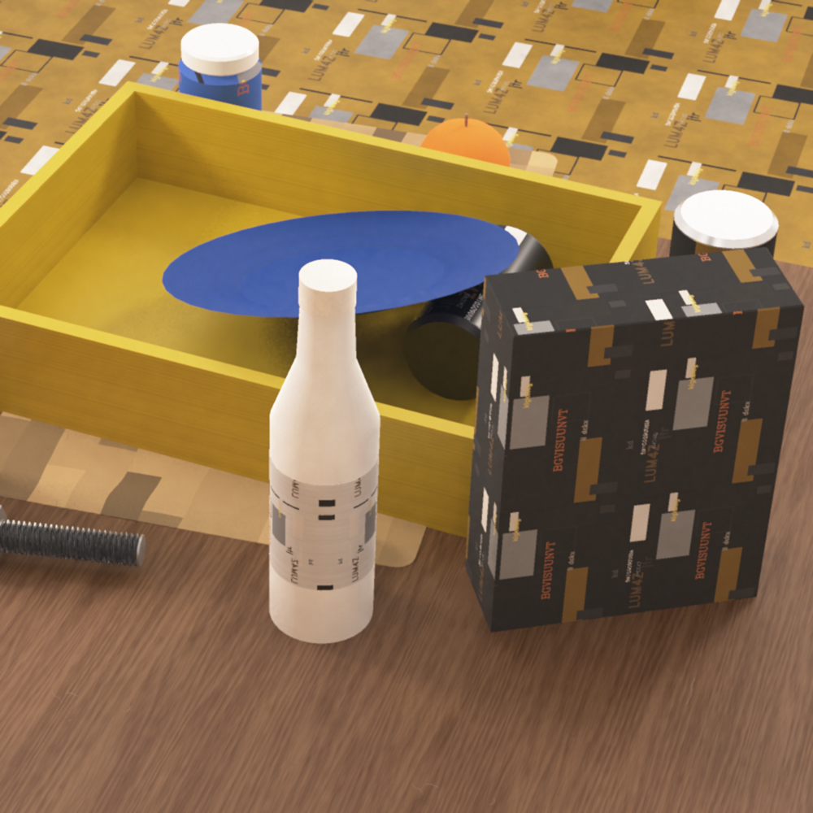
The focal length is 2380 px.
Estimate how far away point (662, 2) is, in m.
3.498
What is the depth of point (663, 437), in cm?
130.9
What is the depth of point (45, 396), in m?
1.497
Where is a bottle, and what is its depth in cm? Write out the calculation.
Location: (323, 471)
Endpoints: (270, 450), (378, 451)
Span in pixels = √((378 − 270)² + (451 − 450)²) = 108 px
Actual span ≈ 5.9 cm
Distance = focal length × actual span ÷ span in pixels = 2380 × 5.9 ÷ 108 = 130.0 cm
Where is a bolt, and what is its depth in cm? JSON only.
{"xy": [71, 542], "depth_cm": 138.7}
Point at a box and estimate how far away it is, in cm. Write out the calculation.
Location: (628, 435)
Endpoints: (474, 429), (779, 450)
Span in pixels = √((779 − 474)² + (450 − 429)²) = 306 px
Actual span ≈ 17.1 cm
Distance = focal length × actual span ÷ span in pixels = 2380 × 17.1 ÷ 306 = 133.0 cm
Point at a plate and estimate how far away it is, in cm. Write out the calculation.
Location: (362, 240)
Endpoints: (164, 272), (516, 255)
Span in pixels = √((516 − 164)² + (272 − 255)²) = 352 px
Actual span ≈ 23.1 cm
Distance = focal length × actual span ÷ span in pixels = 2380 × 23.1 ÷ 352 = 156.2 cm
